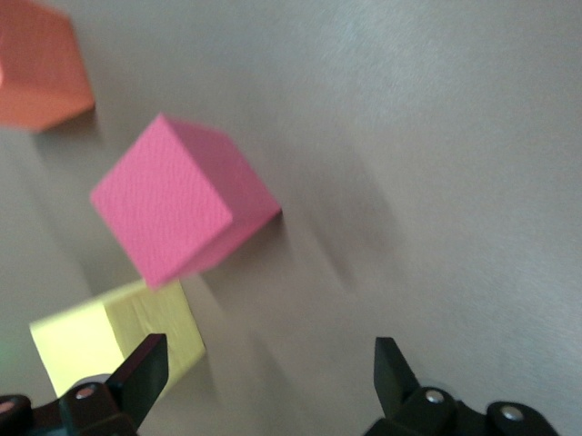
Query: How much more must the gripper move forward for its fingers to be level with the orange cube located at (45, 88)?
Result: approximately 6 cm
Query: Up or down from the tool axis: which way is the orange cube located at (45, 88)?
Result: up
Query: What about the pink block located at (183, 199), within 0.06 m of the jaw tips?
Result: no
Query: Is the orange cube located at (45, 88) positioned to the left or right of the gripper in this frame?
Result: left
